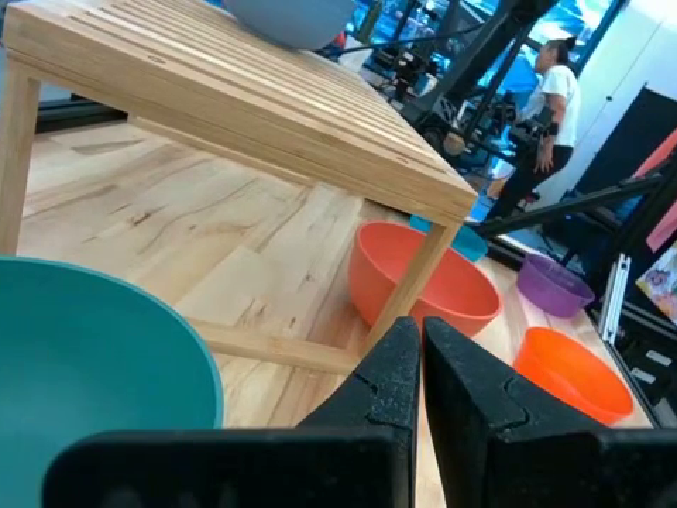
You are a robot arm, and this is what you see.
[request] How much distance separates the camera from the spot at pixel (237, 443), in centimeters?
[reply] About 4 cm
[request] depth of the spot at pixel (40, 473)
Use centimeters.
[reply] About 22 cm
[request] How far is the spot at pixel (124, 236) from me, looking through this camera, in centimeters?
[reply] About 41 cm
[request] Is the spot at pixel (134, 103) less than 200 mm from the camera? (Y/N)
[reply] N
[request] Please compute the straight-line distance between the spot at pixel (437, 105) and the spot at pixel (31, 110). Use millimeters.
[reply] About 567 mm
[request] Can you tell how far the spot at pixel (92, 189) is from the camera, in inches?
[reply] About 18 in
